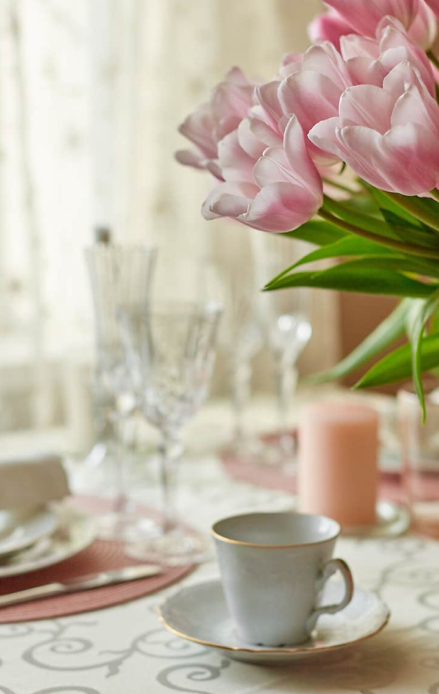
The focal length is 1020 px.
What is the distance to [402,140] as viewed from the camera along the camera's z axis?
0.52 metres

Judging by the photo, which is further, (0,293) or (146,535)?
(0,293)

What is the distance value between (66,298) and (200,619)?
4.57 ft

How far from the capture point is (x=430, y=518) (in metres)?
1.03

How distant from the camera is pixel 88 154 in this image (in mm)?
2076

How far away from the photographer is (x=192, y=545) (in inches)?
38.1

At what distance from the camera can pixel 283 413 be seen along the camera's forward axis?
4.79 feet

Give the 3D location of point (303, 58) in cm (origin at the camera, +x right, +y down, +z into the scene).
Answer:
(5, -16, 58)

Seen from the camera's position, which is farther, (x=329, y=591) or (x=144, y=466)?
(x=144, y=466)

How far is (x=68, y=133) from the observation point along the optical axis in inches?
81.0

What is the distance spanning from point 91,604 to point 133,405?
37cm

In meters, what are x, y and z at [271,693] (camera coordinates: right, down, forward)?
(0.03, 0.22, 0.65)

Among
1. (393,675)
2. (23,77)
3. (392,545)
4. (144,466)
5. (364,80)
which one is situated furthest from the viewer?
(23,77)

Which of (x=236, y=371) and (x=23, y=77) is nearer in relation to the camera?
(x=236, y=371)

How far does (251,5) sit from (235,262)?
24.4 inches

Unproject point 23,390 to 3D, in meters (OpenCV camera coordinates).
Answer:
(-0.39, 0.09, 2.01)

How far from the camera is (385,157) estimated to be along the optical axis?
525 millimetres

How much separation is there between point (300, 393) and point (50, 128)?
2.40 feet

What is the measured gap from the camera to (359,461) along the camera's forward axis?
3.45ft

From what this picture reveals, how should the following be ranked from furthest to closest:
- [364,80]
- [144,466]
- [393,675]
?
1. [144,466]
2. [393,675]
3. [364,80]

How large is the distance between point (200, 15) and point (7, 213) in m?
0.67

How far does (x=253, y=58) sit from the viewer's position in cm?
245

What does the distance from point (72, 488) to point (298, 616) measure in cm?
55
